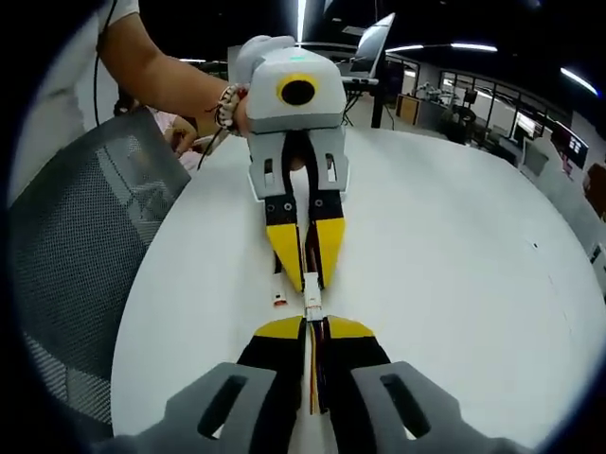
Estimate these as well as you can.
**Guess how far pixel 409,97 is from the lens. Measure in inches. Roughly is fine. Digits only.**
143

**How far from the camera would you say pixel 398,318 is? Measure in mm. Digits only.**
134

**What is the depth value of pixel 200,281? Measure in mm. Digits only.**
156

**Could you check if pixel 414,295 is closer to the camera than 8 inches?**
yep

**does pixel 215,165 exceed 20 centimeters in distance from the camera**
yep

